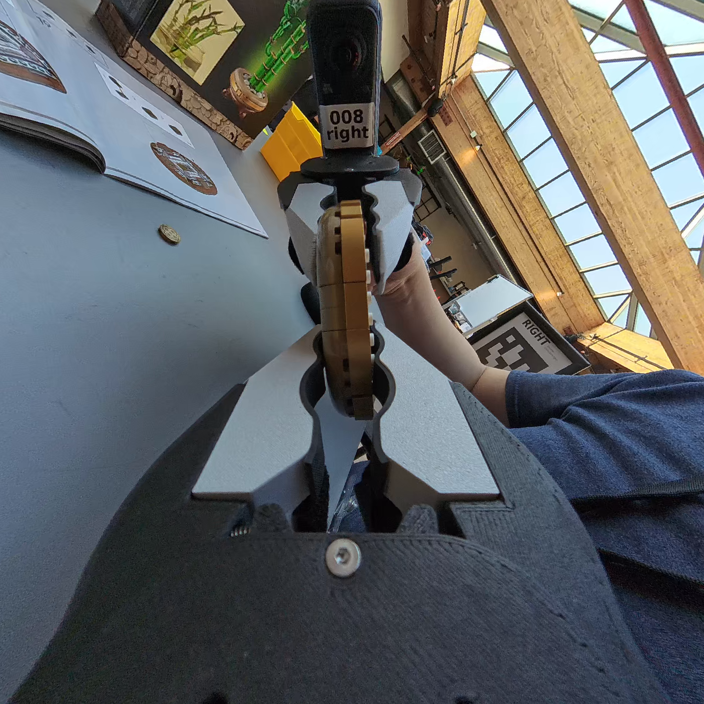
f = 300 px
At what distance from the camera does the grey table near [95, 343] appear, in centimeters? 14.8 cm
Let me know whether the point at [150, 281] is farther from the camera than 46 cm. no
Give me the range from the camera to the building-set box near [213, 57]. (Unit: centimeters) 34.9 cm
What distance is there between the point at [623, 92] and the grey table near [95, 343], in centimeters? 751.6 cm
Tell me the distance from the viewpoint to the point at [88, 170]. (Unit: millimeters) 200 mm
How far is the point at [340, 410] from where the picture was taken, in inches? 4.6 in
